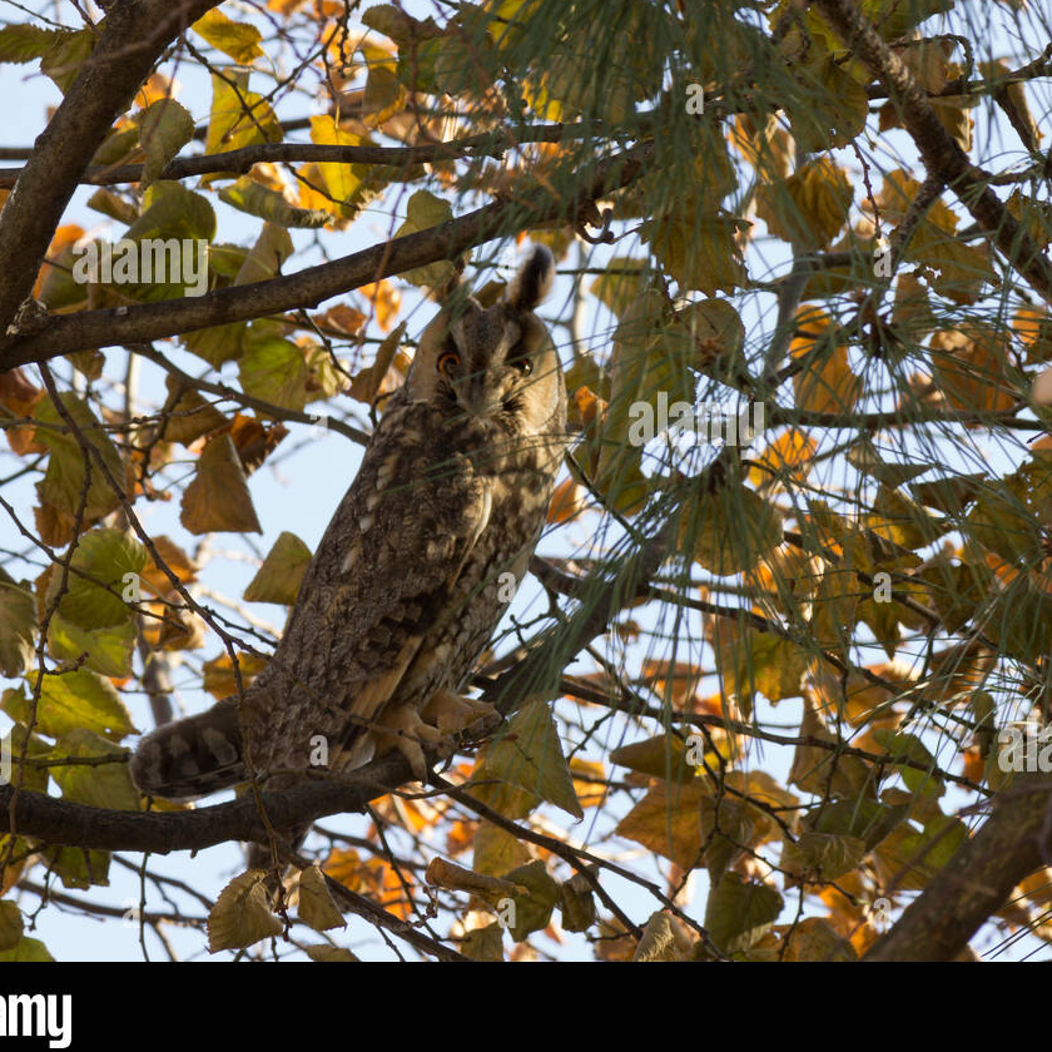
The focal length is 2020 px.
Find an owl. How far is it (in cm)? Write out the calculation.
Location: (401, 567)
Opposite edges: (268, 782), (551, 259)
Span in pixels = sqrt((551 - 268)**2 + (782 - 259)**2) = 595 px
True span ~ 32.0 cm
Depth = focal length * true span / span in pixels = 2020 * 32.0 / 595 = 108.6 cm
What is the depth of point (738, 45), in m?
0.723
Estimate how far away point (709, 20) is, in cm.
71.3
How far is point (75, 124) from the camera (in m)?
0.808
